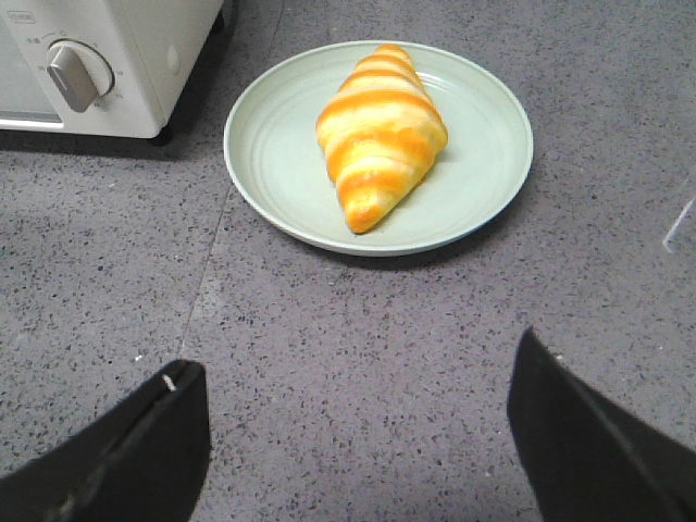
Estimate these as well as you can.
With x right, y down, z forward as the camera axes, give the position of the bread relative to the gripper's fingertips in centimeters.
[1.9, -10.4, 20.4]

